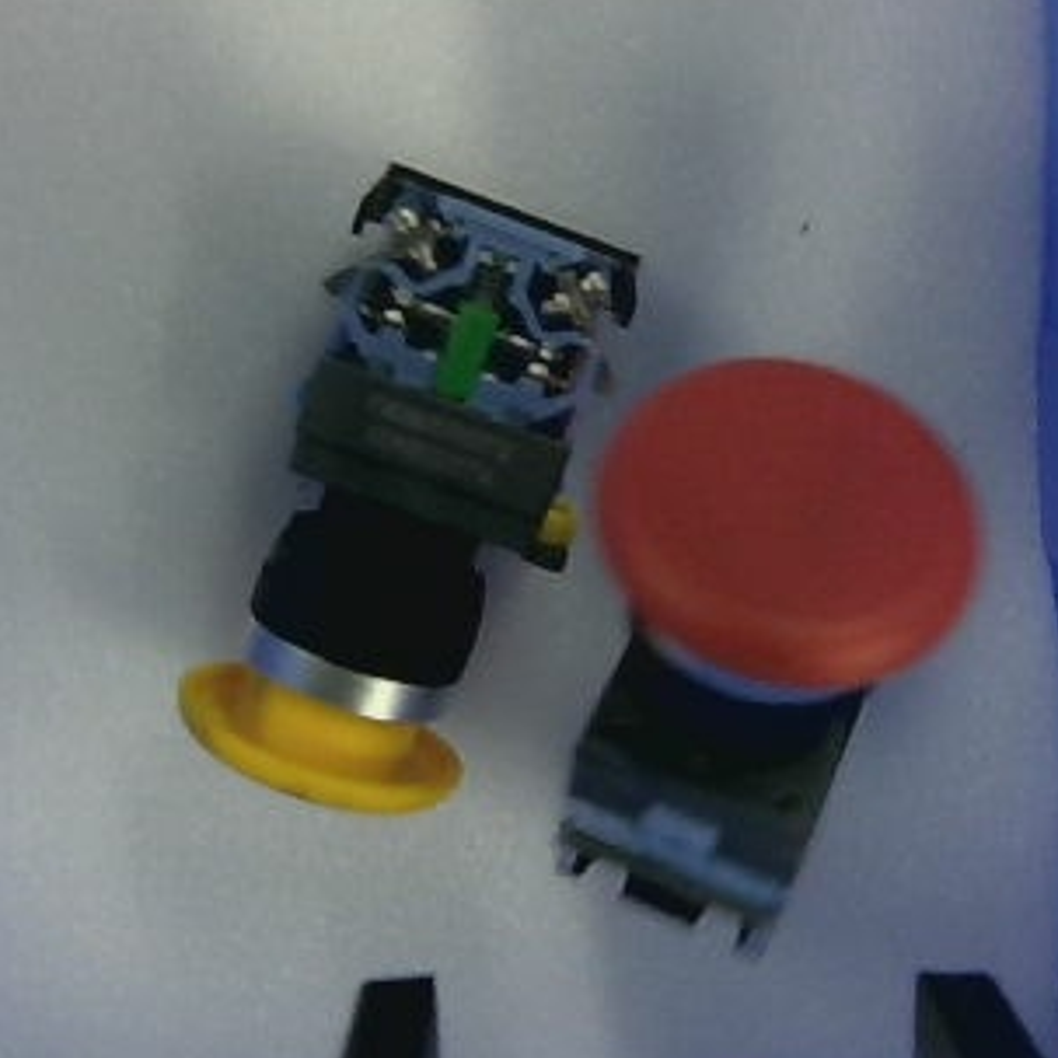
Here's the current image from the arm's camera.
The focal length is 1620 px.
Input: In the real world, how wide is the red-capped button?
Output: Roughly 4.5 cm
